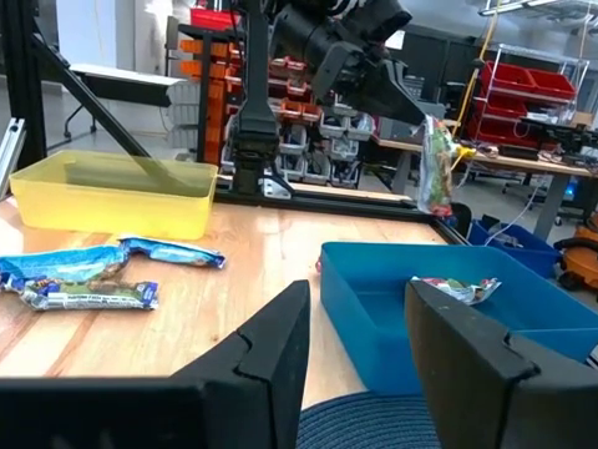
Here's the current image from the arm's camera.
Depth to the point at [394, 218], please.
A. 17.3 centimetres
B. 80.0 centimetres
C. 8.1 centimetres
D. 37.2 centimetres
B.
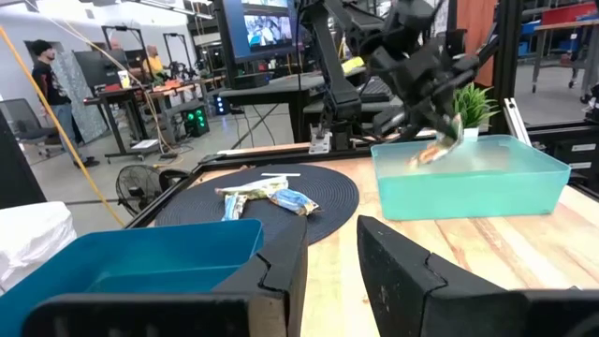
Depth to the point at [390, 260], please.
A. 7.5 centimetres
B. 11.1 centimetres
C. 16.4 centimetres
A.
